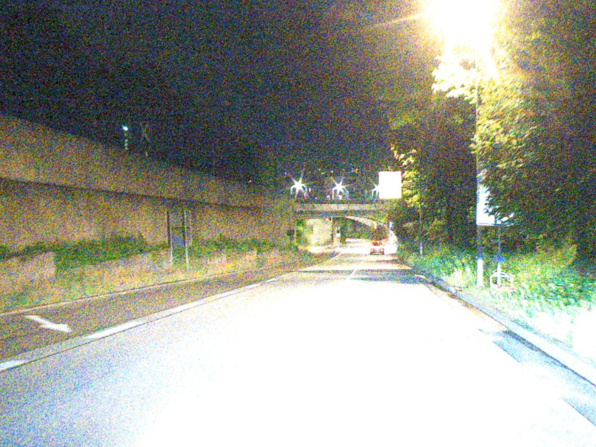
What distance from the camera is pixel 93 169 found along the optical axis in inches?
1527

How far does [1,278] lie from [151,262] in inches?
588

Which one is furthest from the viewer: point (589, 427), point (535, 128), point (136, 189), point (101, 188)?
point (136, 189)

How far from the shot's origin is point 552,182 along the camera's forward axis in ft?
60.6

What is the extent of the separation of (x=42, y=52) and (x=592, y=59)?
46.7 metres

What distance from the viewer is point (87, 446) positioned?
6.99m

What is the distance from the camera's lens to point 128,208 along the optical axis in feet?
142

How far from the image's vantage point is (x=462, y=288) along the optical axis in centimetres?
2821

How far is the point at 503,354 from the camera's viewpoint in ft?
42.1

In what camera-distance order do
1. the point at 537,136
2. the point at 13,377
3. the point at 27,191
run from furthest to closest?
the point at 27,191
the point at 537,136
the point at 13,377

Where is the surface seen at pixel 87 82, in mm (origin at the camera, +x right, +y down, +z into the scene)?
(-14341, -9199, 63785)

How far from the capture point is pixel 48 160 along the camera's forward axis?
33509mm

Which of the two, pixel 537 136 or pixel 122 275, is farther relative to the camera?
pixel 122 275

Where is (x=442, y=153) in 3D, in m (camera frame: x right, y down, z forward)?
(7.52, -3.51, 46.34)

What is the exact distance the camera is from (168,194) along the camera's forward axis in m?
52.7

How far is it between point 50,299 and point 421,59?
22.3 m

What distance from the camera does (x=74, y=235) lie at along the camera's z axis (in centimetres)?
3549

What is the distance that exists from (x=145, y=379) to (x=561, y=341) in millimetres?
5790

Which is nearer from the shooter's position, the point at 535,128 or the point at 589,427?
the point at 589,427

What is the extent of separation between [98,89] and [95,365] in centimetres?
5737

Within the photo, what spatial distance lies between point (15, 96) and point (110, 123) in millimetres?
14016

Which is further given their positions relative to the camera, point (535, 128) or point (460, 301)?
point (460, 301)

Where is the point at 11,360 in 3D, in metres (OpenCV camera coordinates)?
(-3.76, 1.74, 12.33)
